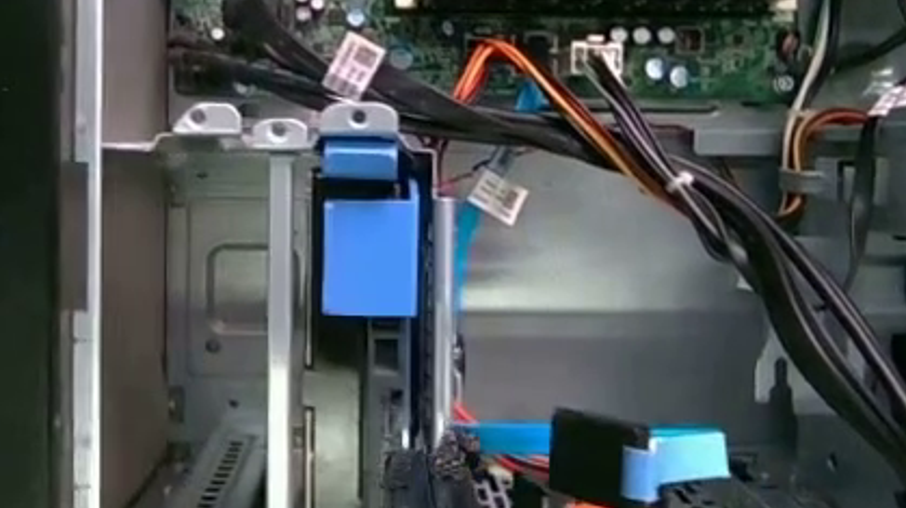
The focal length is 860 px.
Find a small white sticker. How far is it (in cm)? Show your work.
Pixel: (494, 195)
Edge pixels: (473, 184), (519, 209)
Size in the image = sqrt((519 - 473)^2 + (209 - 184)^2) = 52 px
Actual size: about 1.8 cm
Distance from the camera = focal length * actual size / size in the image = 860 * 1.8 / 52 = 29.8 cm
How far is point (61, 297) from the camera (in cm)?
18.0
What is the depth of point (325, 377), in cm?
19.6
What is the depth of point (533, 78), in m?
0.288
